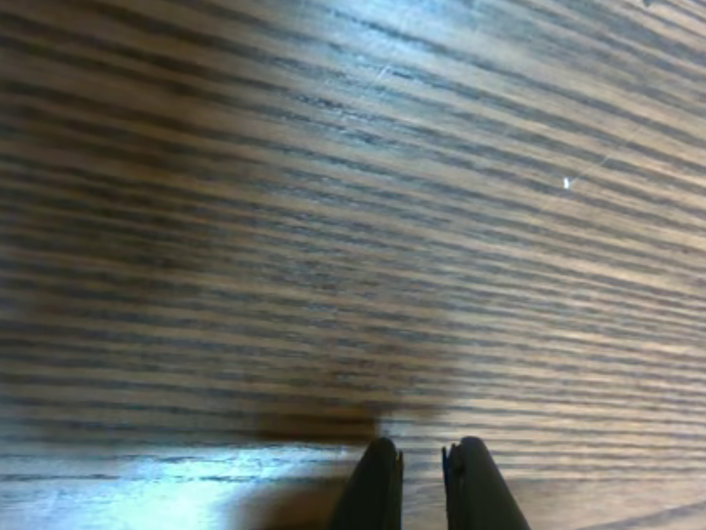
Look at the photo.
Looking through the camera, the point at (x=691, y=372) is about 11.6 cm away.
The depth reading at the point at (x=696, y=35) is 8.8 cm.
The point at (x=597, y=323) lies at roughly 10.5 cm from the camera.
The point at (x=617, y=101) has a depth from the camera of 8.9 cm.
